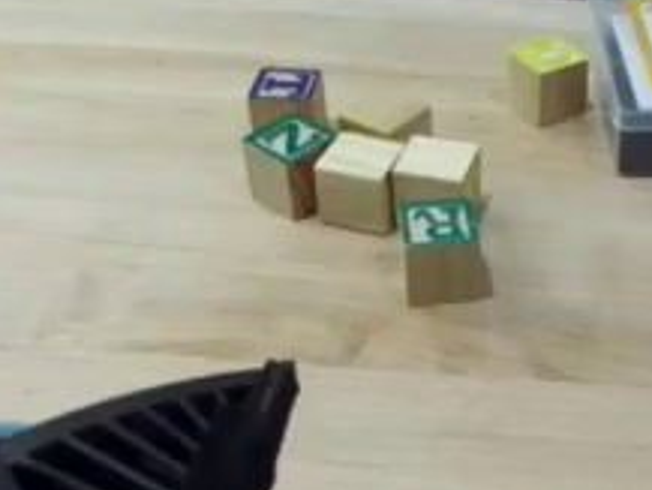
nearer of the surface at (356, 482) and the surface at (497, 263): the surface at (356, 482)
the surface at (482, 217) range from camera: 18.8 inches
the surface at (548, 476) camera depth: 14.2 inches
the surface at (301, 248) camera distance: 18.6 inches
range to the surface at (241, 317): 17.3 inches
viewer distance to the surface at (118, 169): 20.9 inches
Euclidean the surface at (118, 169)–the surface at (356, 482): 8.8 inches
